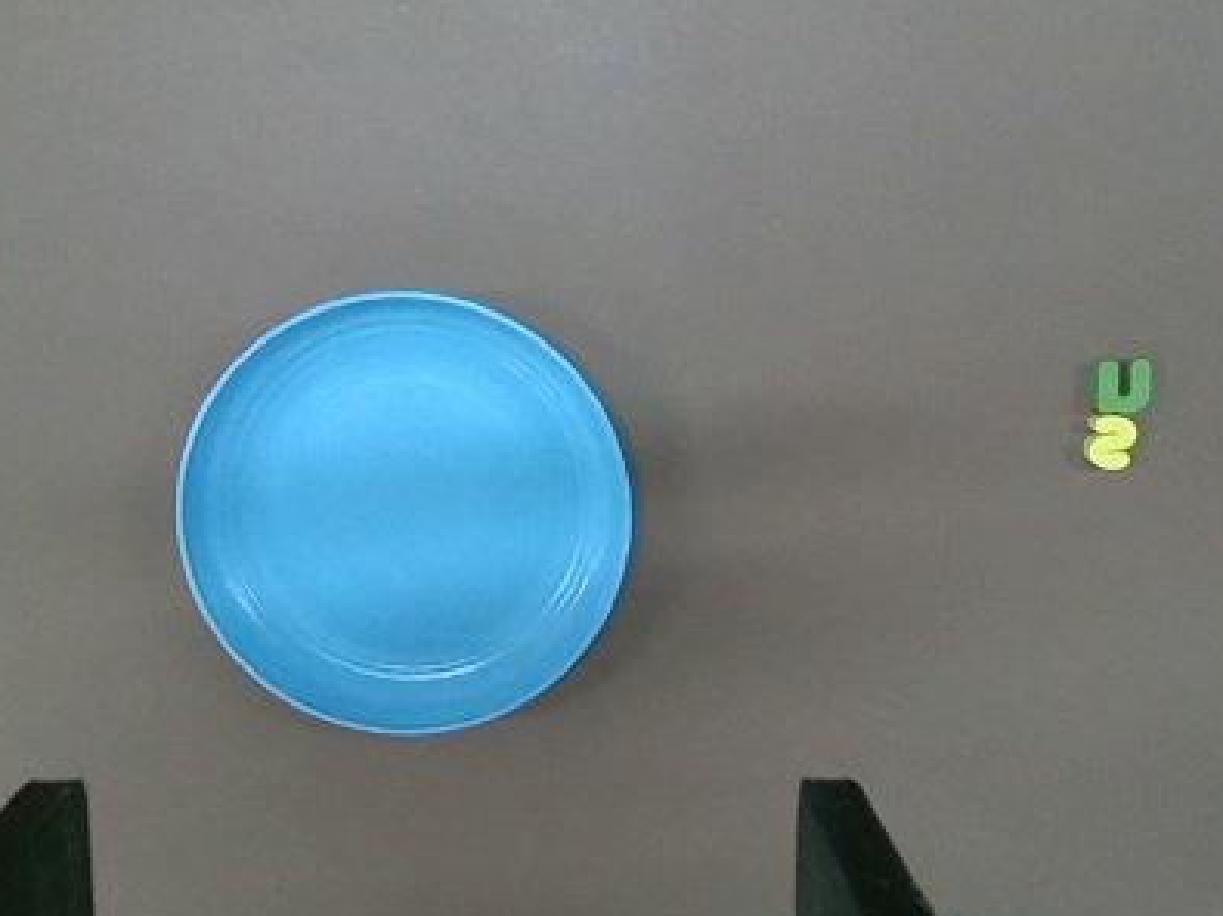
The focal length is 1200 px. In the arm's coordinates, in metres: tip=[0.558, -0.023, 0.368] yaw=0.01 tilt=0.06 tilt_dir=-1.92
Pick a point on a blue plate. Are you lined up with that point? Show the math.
Blue plate: at (400, 478)
Where the gripper would land: (519, 368)
Offset right in the picture ≈ -0.054 m
Offset up in the picture ≈ -0.049 m
Picture right, in the arm's axes = (cos(yaw), sin(yaw)) = (cos(0.01), sin(0.01)) = (1.000, 0.010)
Picture up, in the arm's axes = (-sin(yaw), cos(yaw)) = (-0.010, 1.000)
Move = offset right × picture right + offset up × picture up = -0.054 × (1.000, 0.010) + (-0.049) × (-0.010, 1.000) = (-0.054, -0.050) m
Target = tip + move = (0.558, -0.023) + (-0.054, -0.050) = (0.504, -0.073) m
Distance to move = √((-0.054)² + (-0.050)²) = 0.074 m
Lined up (within 0.02 m)? 0.074 ≥ 0.02, so no
